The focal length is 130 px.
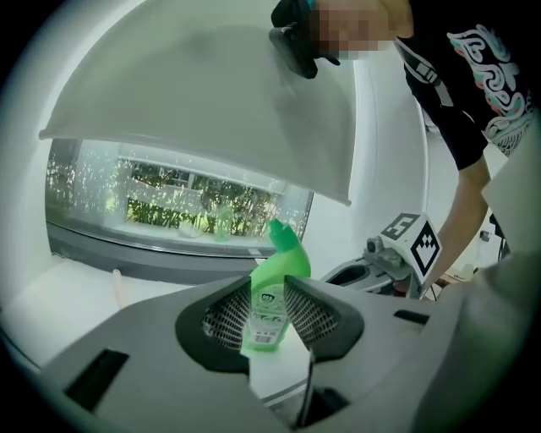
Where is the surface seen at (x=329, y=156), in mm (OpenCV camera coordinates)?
(167, -167, 324)

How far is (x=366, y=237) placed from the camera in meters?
0.345

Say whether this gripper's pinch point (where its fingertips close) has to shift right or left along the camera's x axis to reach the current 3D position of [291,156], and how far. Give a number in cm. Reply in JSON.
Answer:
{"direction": "right", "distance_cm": 3.9}

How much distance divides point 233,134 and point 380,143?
18.08 inches

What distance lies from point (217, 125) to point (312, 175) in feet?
0.786

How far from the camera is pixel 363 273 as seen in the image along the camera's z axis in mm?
149

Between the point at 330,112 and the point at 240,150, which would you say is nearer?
the point at 240,150

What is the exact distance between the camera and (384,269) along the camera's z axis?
12.8cm

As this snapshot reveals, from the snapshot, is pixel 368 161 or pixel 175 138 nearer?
pixel 175 138

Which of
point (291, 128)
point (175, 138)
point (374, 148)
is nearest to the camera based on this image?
point (175, 138)

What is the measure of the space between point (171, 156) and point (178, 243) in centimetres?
31.1

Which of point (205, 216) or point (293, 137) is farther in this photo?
point (205, 216)

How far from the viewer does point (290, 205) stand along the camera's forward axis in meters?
0.547

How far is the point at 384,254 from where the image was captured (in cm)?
14.1

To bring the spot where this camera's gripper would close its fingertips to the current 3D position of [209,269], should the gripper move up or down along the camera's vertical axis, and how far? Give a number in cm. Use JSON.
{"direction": "down", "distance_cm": 9.5}

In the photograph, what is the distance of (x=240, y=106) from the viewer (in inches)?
7.91

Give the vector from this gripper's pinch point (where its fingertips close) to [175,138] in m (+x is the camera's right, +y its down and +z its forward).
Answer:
(-0.166, -0.183, 0.054)

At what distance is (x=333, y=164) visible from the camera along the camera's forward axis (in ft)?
1.101

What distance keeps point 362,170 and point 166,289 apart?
68.2cm

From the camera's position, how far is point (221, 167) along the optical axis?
1.428 ft

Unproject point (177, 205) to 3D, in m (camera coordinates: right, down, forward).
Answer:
(-0.333, -0.038, 0.400)

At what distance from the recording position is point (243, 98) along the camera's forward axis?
0.655ft

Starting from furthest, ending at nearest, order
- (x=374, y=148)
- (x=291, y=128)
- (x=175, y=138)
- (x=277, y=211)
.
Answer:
(x=277, y=211) → (x=374, y=148) → (x=291, y=128) → (x=175, y=138)

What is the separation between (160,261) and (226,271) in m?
0.190

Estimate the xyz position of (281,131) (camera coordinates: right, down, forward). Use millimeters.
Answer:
(25, -186, 250)

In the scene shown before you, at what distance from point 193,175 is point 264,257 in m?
0.400

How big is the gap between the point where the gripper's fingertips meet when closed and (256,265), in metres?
0.320
